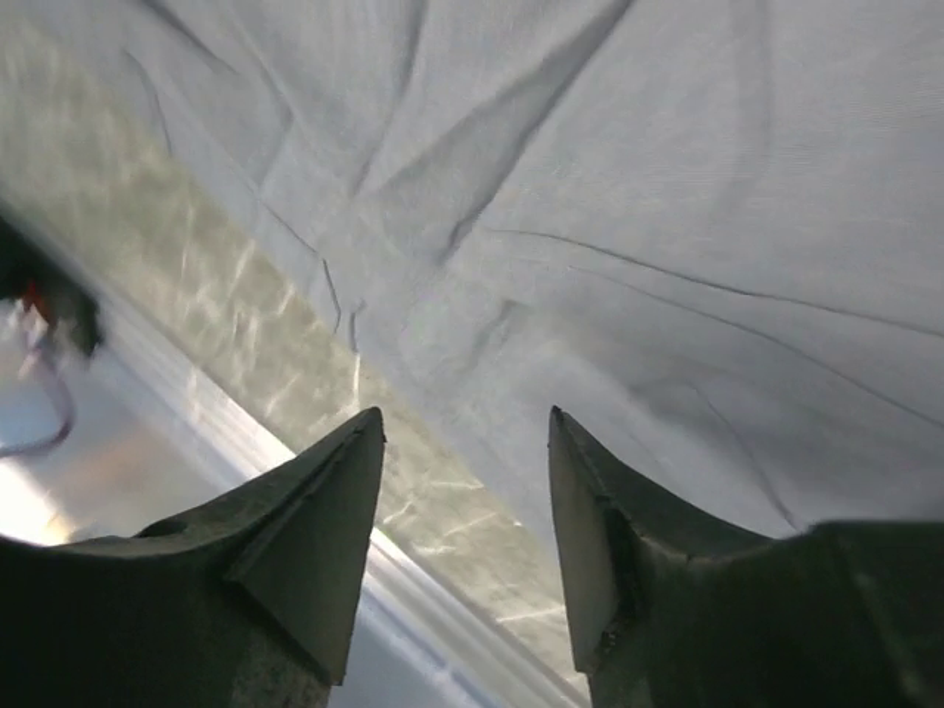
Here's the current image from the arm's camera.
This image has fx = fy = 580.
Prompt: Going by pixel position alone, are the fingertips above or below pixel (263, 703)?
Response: In the image, the fingertips are above pixel (263, 703).

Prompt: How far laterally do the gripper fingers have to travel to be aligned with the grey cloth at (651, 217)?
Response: Looks like 49 mm to the right.

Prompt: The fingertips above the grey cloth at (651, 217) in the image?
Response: No.

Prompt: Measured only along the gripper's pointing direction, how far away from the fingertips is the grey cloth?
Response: About 44 mm.

